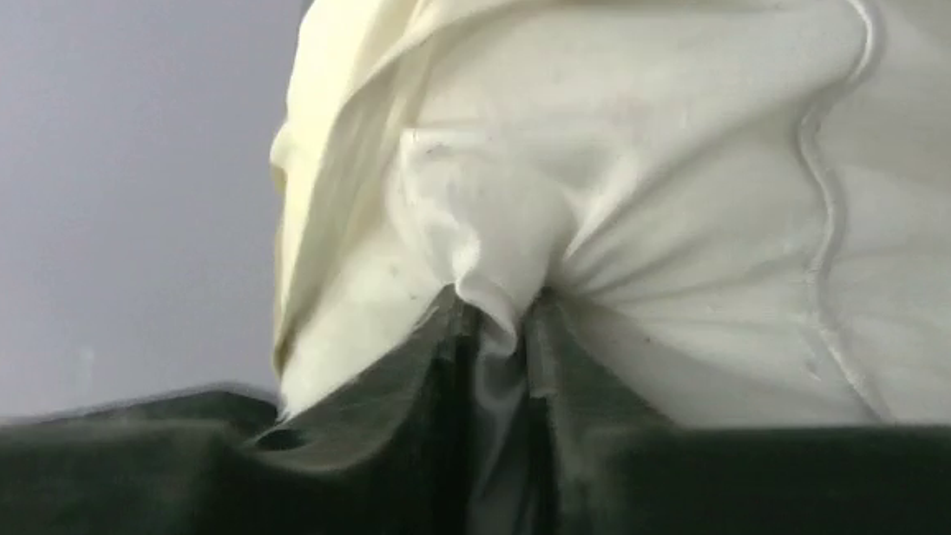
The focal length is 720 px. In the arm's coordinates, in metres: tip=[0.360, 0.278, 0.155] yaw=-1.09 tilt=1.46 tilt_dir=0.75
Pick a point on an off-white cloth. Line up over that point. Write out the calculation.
Off-white cloth: at (749, 150)
Going straight down, the gripper lands at: (504, 302)
Offset right in the image ≈ 0.049 m
Offset up in the image ≈ 0.017 m
Image right, in the arm's axes = (cos(yaw), sin(yaw)) = (cos(-1.09), sin(-1.09)) = (0.462, -0.887)
Image up, in the arm's axes = (-sin(yaw), cos(yaw)) = (0.887, 0.462)
Move = offset right × image right + offset up × image up = 0.049 × (0.462, -0.887) + 0.017 × (0.887, 0.462) = (0.038, -0.036) m
New position = tip + move = (0.360, 0.278) + (0.038, -0.036) = (0.398, 0.242) m
Length of the move = √(0.038² + (-0.036)²) = 0.052 m
Lined up before the move (within 0.02 m)? 0.052 ≥ 0.02, so no
